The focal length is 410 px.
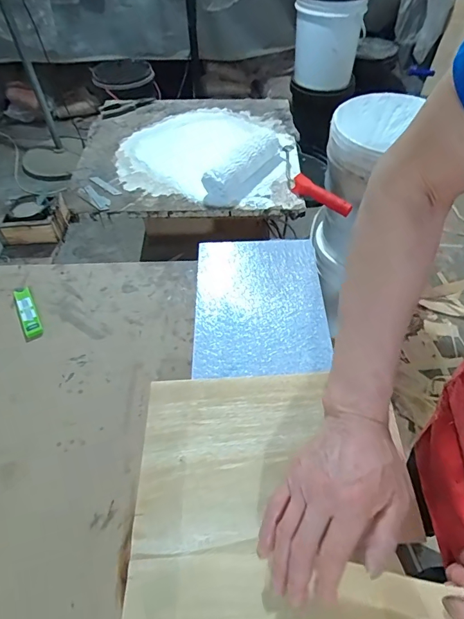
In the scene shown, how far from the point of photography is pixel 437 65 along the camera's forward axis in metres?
2.221

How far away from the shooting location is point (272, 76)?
2.366 metres

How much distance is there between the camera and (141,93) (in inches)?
85.92

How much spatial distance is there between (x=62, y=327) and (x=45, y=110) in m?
2.235

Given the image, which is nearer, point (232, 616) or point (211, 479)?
point (232, 616)

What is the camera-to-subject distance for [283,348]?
56.7 centimetres

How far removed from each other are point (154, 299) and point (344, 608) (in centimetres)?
49.9

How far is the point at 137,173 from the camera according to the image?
102.9 cm

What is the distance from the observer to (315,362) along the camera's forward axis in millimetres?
548

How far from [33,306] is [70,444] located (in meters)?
0.253

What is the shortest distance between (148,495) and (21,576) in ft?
0.505

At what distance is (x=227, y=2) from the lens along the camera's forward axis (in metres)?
1.704

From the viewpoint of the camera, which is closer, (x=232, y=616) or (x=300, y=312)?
(x=232, y=616)

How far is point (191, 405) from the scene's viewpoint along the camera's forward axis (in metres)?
0.518

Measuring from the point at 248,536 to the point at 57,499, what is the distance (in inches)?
9.40

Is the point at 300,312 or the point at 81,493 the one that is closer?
the point at 81,493

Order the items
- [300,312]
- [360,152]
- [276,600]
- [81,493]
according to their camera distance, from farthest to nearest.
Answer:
1. [360,152]
2. [300,312]
3. [81,493]
4. [276,600]

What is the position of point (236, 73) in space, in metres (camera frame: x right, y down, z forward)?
(0.030, -1.360, 2.349)

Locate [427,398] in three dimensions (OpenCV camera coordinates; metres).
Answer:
(0.686, 0.309, 1.374)

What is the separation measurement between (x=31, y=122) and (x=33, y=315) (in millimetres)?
2275

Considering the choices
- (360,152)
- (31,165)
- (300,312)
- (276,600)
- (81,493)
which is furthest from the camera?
(31,165)

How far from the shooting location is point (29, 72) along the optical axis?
233.1 cm

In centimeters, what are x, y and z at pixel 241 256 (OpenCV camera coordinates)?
(1.8, -9.0, 68.7)
